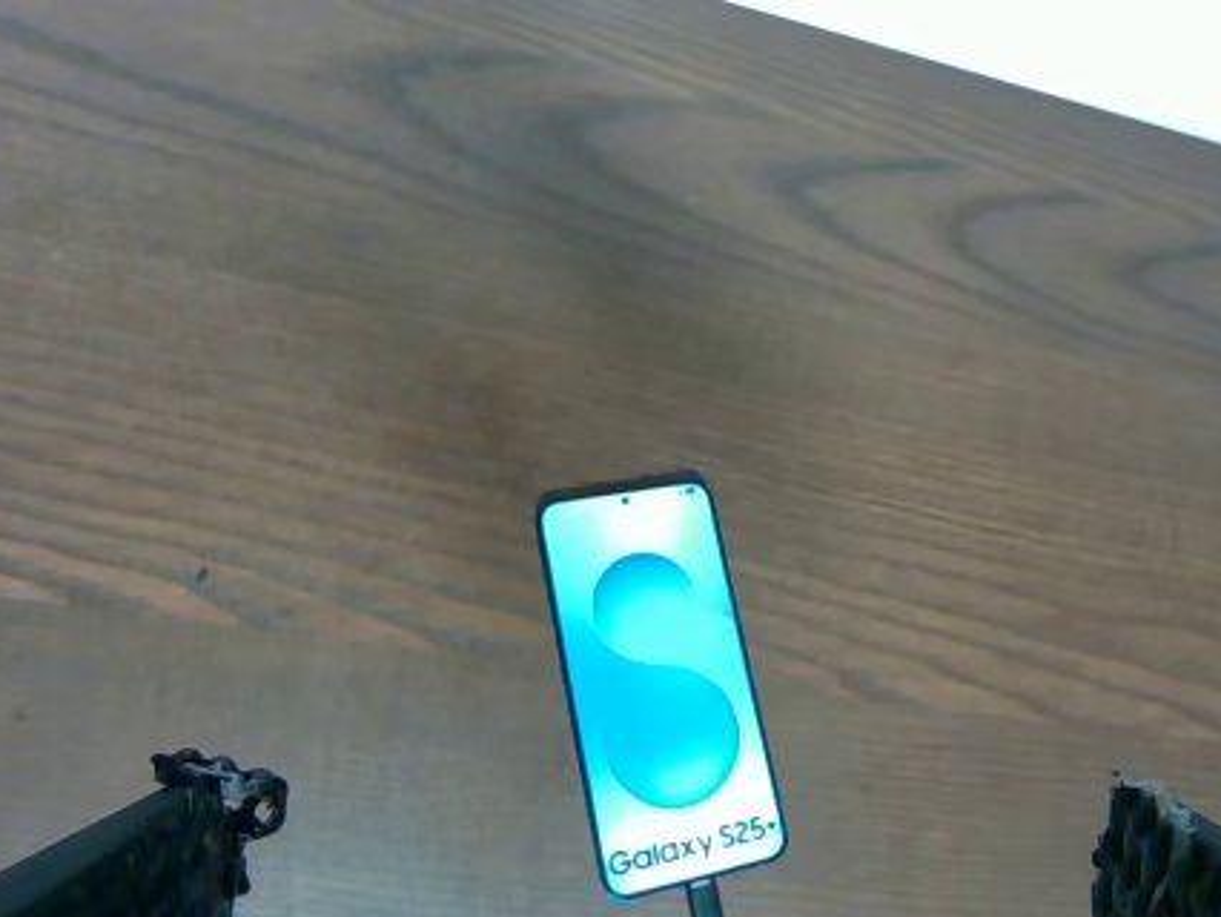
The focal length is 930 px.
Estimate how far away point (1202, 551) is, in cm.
47.0
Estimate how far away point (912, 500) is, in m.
0.436
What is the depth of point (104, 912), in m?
0.077
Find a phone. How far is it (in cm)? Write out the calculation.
Location: (672, 755)
Endpoints: (624, 483), (697, 878)
Size in pixels = sqrt((697 - 624)^2 + (878 - 483)^2) = 402 px
Actual size: about 16.0 cm
Distance from the camera = focal length * actual size / size in pixels = 930 * 16.0 / 402 = 37.0 cm
